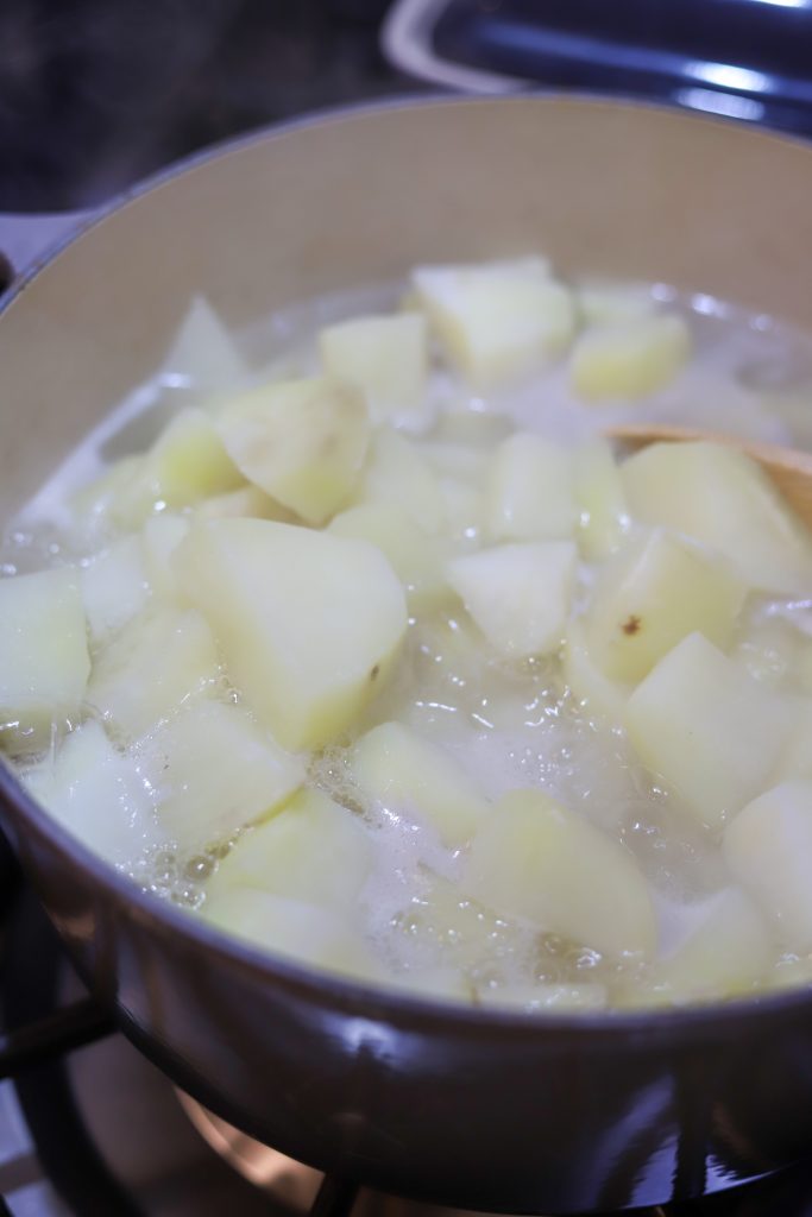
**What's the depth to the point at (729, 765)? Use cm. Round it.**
Approximately 37cm

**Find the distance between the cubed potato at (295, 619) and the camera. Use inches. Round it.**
Approximately 14in

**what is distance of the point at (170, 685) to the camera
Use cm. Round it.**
Approximately 37cm

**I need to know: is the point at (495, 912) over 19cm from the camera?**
Yes

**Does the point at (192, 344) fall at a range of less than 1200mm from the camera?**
Yes

